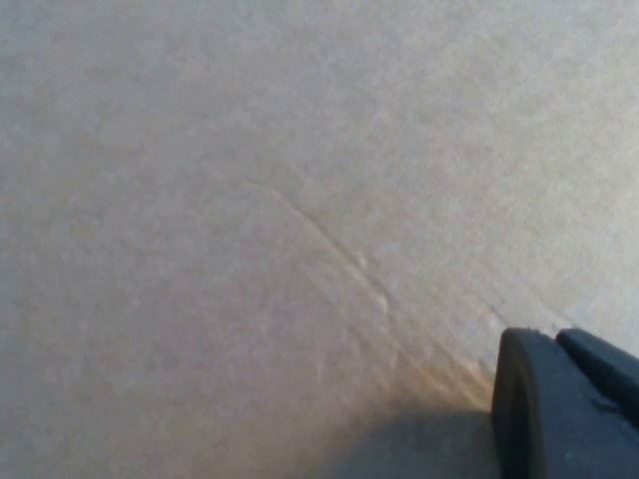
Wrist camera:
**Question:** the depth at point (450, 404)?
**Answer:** 11.8 centimeters

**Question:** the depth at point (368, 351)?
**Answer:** 12.1 centimeters

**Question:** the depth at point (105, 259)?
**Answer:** 12.4 centimeters

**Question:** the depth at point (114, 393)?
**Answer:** 11.2 centimeters

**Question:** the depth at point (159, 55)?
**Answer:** 15.0 centimeters

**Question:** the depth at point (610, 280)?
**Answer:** 13.5 centimeters

